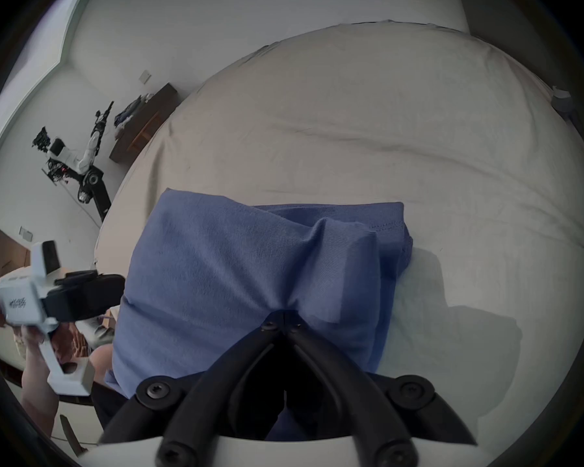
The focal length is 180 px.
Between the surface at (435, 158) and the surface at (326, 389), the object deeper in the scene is the surface at (435, 158).
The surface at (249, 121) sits 0.252 m from the camera.
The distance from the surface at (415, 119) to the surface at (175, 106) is 2.002 m.
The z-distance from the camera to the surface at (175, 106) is 1.253 m.
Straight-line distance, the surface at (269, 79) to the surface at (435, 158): 0.405 m.
